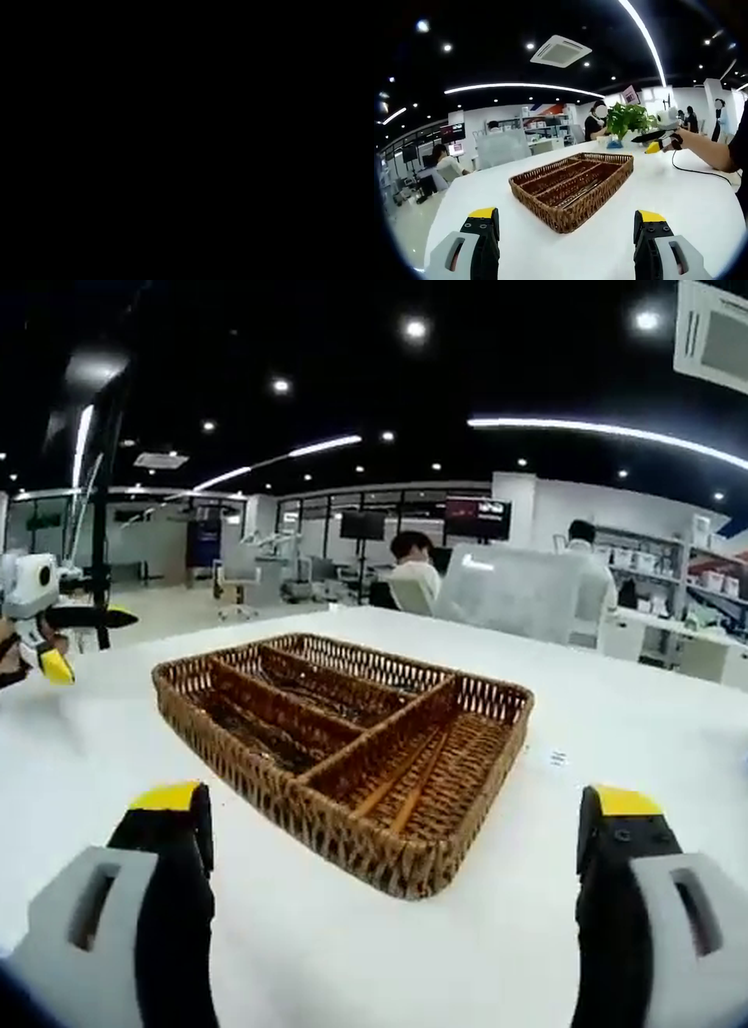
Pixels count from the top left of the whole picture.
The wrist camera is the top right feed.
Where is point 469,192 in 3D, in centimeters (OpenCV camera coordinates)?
(-39.5, 16.3, 35.9)

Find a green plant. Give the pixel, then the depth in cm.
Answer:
(626,119), 68.9 cm

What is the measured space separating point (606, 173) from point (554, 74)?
378.9 cm

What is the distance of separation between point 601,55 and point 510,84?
8.807 ft

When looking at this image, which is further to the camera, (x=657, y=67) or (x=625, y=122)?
(x=657, y=67)

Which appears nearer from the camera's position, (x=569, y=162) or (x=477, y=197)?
(x=477, y=197)

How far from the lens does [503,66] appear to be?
217.0 cm

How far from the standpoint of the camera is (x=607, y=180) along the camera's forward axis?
25.4 centimetres

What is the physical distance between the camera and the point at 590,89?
4.647m

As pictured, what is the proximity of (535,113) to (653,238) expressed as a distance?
591.8 centimetres

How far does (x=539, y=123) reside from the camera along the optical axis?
17.033 feet

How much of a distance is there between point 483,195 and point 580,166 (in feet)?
1.222

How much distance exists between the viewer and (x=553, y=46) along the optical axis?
1581 mm

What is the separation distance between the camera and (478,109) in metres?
3.901

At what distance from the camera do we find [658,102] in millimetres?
3535

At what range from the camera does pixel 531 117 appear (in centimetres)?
521.3

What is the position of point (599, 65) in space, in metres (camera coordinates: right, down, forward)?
(0.890, -2.469, 2.795)
